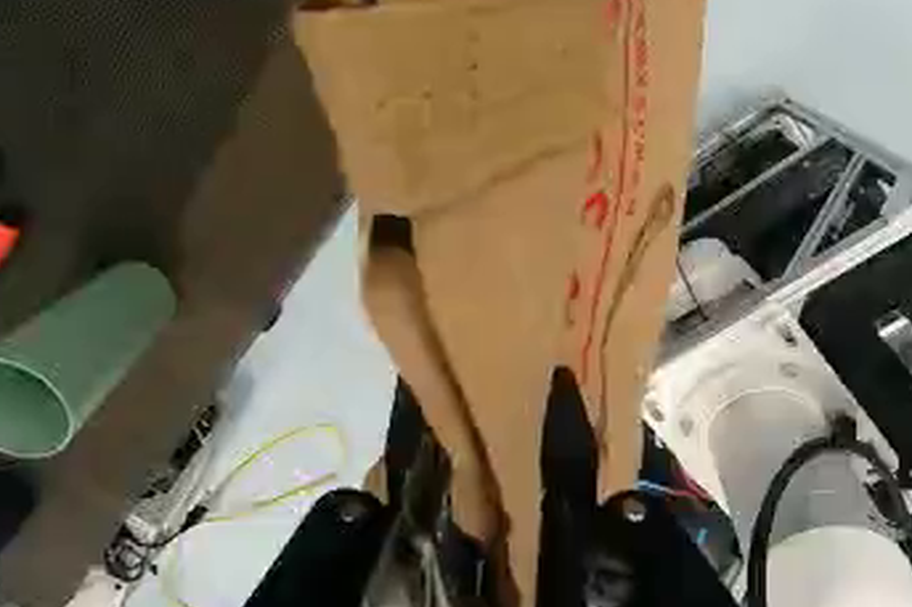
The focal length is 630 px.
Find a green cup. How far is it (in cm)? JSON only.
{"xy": [102, 322], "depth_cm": 50.2}
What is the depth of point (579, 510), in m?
0.130
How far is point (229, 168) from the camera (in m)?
0.540
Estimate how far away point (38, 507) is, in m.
0.733
